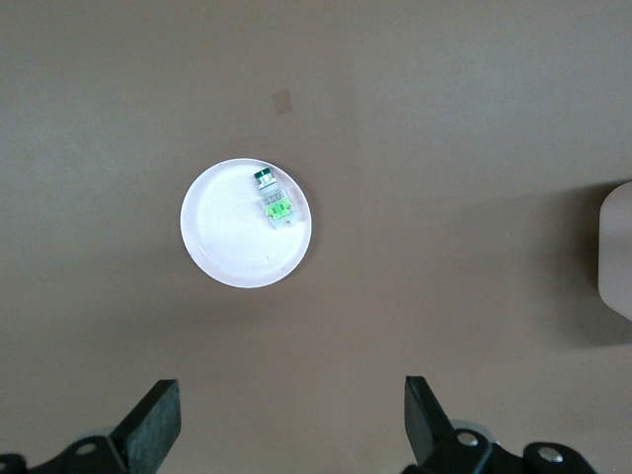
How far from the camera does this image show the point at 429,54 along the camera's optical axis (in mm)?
516

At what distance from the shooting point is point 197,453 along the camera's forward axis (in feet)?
2.069

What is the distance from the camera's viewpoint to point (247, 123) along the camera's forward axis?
1.743 feet

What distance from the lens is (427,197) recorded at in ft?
1.815

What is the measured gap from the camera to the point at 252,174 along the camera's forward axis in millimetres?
540

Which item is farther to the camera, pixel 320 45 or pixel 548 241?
pixel 548 241

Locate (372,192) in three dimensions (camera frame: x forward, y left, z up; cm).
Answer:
(55.1, -7.7, 7.1)

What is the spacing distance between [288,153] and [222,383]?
1.224 ft

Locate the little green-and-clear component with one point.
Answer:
[272,201]

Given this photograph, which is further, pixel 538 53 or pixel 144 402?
pixel 538 53

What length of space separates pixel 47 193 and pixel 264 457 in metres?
0.531

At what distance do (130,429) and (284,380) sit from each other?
519 millimetres

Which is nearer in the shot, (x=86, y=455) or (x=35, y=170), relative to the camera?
(x=86, y=455)

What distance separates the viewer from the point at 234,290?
0.577 meters

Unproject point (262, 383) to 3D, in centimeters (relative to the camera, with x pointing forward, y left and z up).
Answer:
(60.7, 9.0, -22.6)

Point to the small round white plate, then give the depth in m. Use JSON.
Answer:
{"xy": [222, 247], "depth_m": 0.560}

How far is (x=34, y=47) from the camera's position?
20.14 inches

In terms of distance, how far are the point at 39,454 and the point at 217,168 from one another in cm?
56.3

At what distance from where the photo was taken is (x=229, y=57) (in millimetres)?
515
